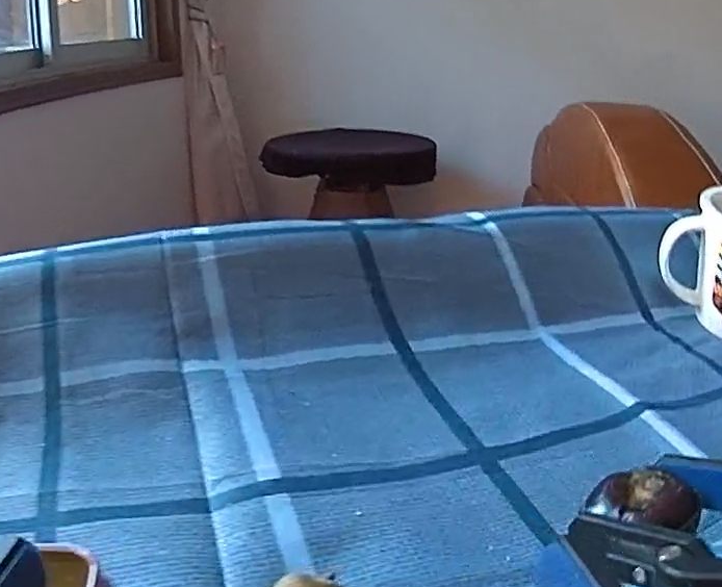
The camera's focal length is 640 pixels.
For this photo, is the spot at (138, 560) or the spot at (239, 120) closer to the camera? Answer in a sentence.
Answer: In the comparison between the spot at (138, 560) and the spot at (239, 120), the closer to the camera is the spot at (138, 560).
In this picture, how far from the camera is the spot at (261, 425)? Answer in centimeters. No need to be exact. Answer in a sentence.
Answer: Relative to the camera, the spot at (261, 425) sits at a depth of 31cm.
Where along the depth axis is the spot at (72, 239), counting from the camera? Answer in centimeters. No need to be exact. Answer in a sentence.
Answer: In this image, the depth of the spot at (72, 239) is roughly 168cm.
How distant is the spot at (261, 425) from the spot at (706, 498)? Answer in centimeters. No need to be exact. Answer in a sentence.
Answer: The vector from the spot at (706, 498) to the spot at (261, 425) has a length of 21cm.
In terms of depth, which comes first from the camera: the spot at (700, 442) or the spot at (706, 498)? Answer in a sentence.
Answer: Of the spot at (700, 442) and the spot at (706, 498), the shallower in depth is the spot at (706, 498).
Find the distance between the spot at (29, 127) and the camera. Answer in centimeters. No need to be exact. Answer in a sentence.
Answer: Seen from the camera, the spot at (29, 127) lies at a depth of 144cm.
